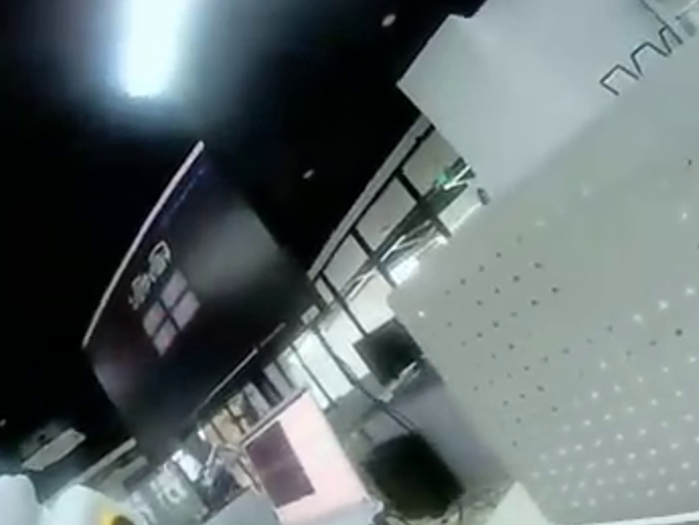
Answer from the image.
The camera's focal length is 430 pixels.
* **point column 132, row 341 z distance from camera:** 0.786 m
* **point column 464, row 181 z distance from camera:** 3.922 m
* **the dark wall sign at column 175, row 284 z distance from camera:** 0.711 m
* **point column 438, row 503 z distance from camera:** 2.330 m
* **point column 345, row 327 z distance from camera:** 6.144 m
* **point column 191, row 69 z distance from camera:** 2.140 m
